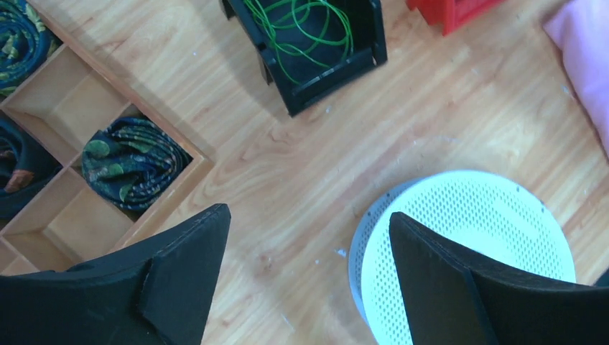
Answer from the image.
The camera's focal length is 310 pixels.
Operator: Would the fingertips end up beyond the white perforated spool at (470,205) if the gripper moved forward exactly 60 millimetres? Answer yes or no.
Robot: no
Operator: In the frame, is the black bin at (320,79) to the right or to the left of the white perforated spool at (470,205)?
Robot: left
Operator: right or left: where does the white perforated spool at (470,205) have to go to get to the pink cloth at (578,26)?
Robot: right
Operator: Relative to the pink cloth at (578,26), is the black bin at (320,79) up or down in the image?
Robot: down
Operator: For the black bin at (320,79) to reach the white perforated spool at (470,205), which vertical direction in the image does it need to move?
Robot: down
